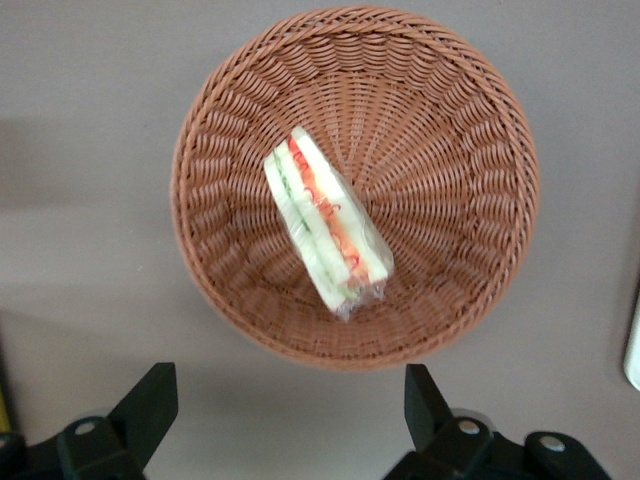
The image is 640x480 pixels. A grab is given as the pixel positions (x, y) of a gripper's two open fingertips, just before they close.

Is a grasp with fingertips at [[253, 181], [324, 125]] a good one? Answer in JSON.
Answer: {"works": false, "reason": "off_balance"}

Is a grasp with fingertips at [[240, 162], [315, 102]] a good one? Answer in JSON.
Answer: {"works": false, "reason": "slips"}

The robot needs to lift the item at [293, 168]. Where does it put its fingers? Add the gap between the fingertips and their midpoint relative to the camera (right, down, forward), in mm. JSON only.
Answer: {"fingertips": [[301, 294], [375, 201]], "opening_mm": 86, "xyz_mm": [10, 3, 275]}

